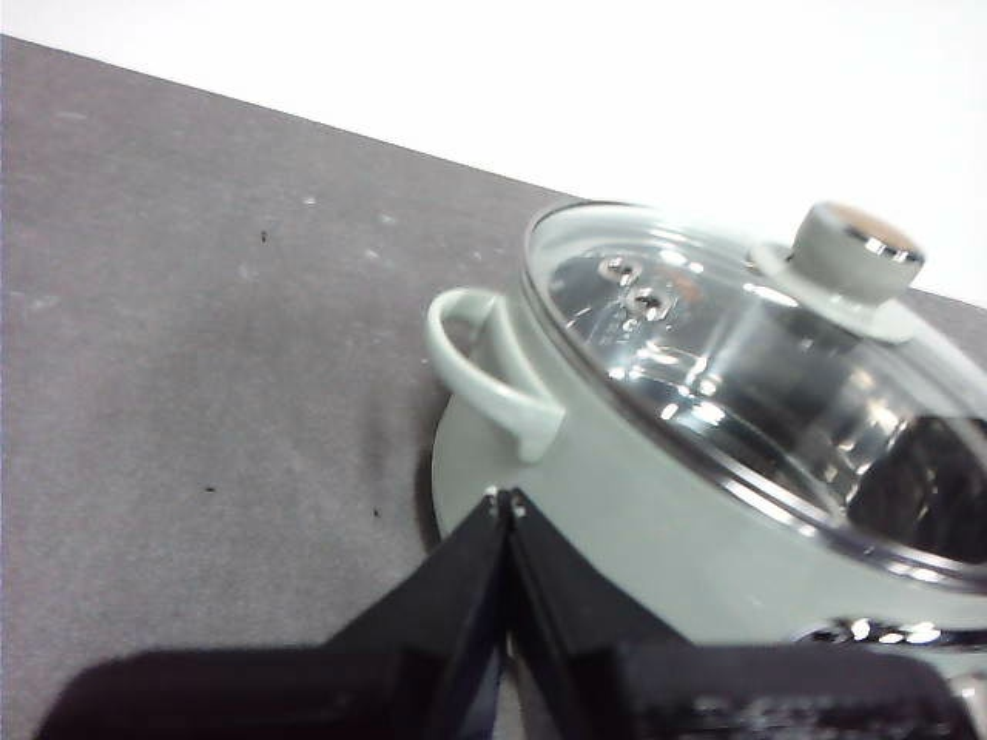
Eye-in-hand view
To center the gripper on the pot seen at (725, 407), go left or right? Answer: right
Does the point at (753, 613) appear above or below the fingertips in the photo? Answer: below
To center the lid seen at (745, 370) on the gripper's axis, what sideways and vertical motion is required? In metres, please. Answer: 0.129 metres right, then 0.060 metres down
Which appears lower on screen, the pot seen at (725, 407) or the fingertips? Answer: the fingertips
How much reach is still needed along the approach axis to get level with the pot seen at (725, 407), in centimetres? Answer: around 23.4 centimetres
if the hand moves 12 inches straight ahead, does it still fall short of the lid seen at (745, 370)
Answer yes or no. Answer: no
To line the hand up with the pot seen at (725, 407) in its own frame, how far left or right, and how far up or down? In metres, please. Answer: 0.120 metres right, then 0.080 metres down
